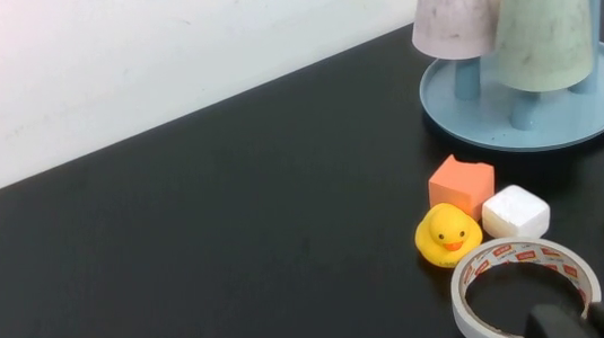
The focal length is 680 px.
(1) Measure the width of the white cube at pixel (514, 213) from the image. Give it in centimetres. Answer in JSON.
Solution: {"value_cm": 4.7}
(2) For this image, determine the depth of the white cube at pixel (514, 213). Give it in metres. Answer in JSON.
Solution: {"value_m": 0.506}
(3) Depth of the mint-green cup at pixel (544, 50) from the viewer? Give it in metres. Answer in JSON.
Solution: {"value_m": 0.529}
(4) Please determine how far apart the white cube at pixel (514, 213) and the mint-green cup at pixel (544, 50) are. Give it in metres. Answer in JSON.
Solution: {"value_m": 0.130}
